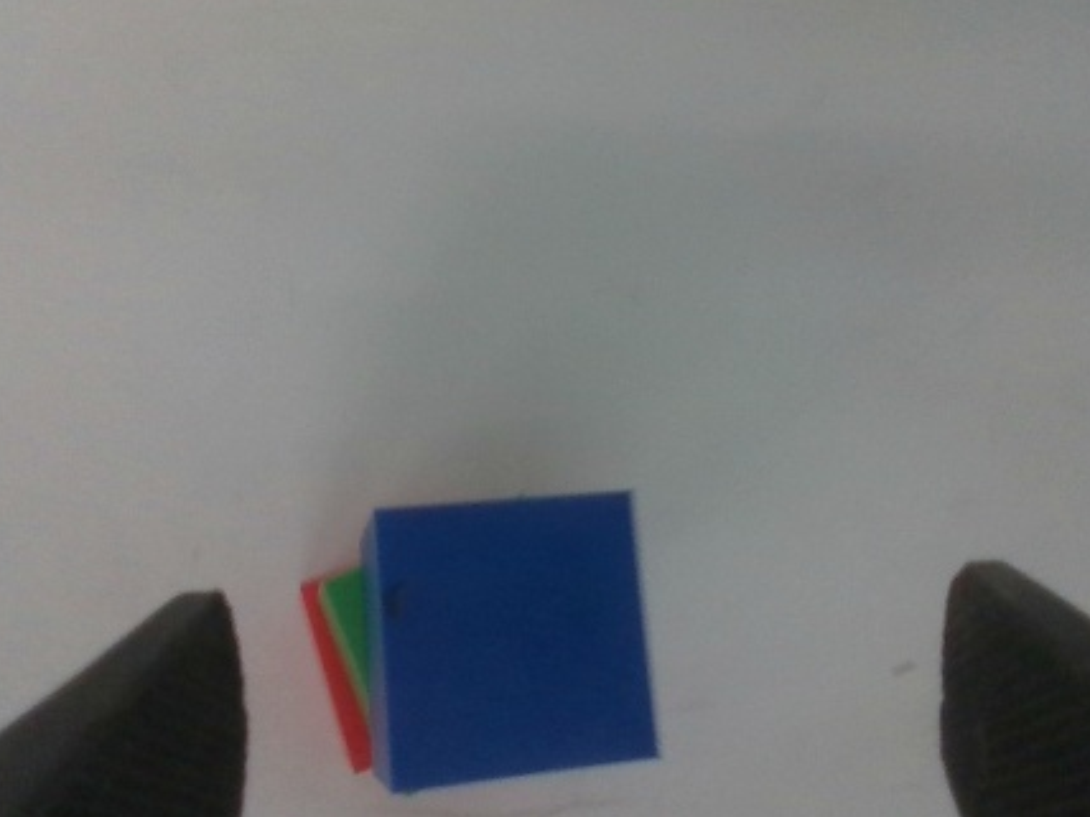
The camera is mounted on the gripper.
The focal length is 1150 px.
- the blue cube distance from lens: 22 centimeters.
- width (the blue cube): 5 centimeters.
